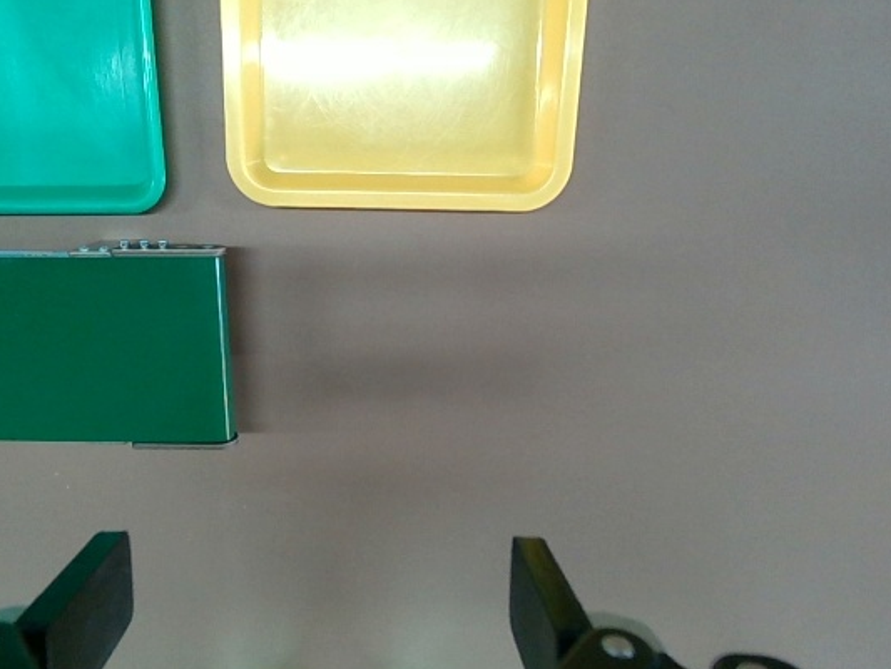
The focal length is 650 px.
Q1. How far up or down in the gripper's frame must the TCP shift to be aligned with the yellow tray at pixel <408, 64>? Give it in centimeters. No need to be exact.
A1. 21 cm up

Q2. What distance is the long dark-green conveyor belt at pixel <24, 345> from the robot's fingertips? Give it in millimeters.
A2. 422 mm

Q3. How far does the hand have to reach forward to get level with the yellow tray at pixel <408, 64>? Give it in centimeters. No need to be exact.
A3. 36 cm

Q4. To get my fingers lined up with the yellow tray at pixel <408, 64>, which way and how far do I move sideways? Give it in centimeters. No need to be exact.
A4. 4 cm right

